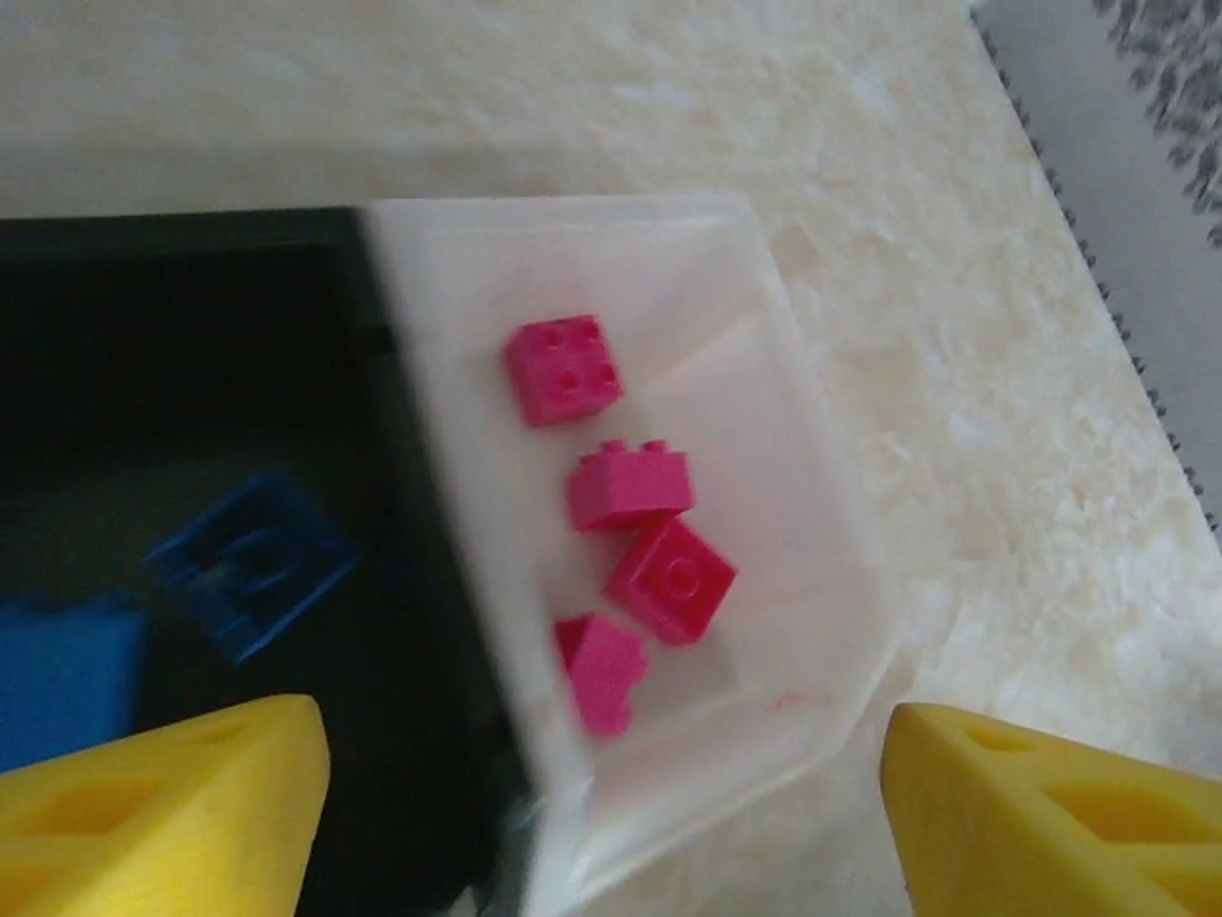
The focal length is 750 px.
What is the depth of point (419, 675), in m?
0.170
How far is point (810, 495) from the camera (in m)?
0.224
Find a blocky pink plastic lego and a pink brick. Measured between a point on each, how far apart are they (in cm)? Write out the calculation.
Blocky pink plastic lego: pixel (562, 363), depth ≈ 25.3 cm
Pink brick: pixel (621, 488), depth ≈ 23.8 cm
Gap in the image plane ≈ 4.6 cm
Depth gap = 25.3 - 23.8 = 1.5 cm
Distance = sqrt(gap in the image plane^2 + depth gap^2) = sqrt(4.6^2 + 1.5^2) = 4.8 cm
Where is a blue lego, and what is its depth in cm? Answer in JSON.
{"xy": [260, 554], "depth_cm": 19.7}
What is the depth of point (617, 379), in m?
0.259
